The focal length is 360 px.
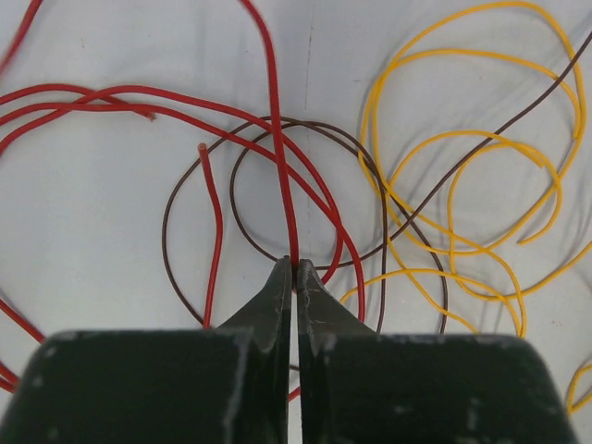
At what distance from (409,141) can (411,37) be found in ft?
0.151

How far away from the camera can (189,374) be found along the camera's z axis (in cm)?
3.2

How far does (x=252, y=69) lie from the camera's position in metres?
0.167

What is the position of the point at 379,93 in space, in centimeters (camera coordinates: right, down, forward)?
(3.7, -6.1, 16.7)

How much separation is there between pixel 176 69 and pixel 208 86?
1.7cm

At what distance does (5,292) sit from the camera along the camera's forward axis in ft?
0.626

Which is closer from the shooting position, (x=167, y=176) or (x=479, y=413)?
(x=479, y=413)

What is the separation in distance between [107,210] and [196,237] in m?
0.047

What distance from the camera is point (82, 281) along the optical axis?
0.188 metres

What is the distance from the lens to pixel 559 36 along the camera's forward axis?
0.526 feet

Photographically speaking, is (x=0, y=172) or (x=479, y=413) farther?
(x=0, y=172)

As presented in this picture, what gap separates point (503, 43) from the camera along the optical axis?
0.162 meters

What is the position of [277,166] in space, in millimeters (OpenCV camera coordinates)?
(-11, -28, 174)

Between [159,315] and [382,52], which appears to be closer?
[382,52]

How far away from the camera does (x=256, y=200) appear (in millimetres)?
178

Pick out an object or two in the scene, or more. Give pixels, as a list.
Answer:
- red wire (277, 139)
- brown wire (385, 213)

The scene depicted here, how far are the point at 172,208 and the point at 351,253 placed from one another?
0.300 ft

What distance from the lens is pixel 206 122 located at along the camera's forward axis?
17.2 cm
